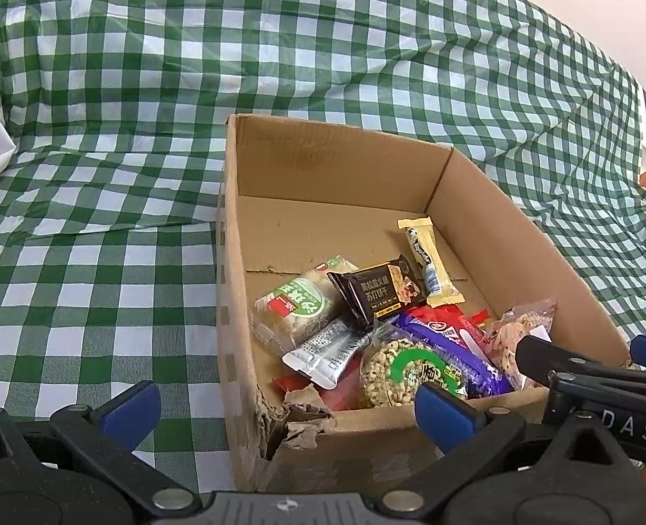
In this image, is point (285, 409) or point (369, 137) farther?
point (369, 137)

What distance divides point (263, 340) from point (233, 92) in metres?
0.442

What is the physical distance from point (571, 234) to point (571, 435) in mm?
797

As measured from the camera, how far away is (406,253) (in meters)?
0.447

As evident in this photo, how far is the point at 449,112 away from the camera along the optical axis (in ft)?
2.222

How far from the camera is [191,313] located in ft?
1.126

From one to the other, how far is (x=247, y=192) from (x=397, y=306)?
0.754 ft

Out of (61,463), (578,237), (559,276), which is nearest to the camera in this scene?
(61,463)

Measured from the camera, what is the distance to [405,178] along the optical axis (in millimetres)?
485

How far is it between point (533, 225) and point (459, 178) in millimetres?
138

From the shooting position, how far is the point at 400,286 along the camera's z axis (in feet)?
1.145

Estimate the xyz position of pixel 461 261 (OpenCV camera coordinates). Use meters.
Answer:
(0.169, -0.002, 0.456)

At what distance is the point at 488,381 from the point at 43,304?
0.393m

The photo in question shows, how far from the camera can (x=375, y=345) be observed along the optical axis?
284mm

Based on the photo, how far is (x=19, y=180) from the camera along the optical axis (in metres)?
0.410

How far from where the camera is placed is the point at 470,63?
0.674 metres

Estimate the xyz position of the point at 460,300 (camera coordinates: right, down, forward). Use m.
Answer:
(0.138, 0.036, 0.376)

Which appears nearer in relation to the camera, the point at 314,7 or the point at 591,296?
the point at 591,296

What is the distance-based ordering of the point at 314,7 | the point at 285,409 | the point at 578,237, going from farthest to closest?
the point at 578,237 > the point at 314,7 > the point at 285,409

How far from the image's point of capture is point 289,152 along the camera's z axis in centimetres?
43.2

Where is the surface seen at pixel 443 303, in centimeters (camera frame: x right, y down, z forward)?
(11.9, 3.9, 37.2)

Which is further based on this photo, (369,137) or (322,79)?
(322,79)

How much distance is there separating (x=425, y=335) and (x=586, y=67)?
0.992 m
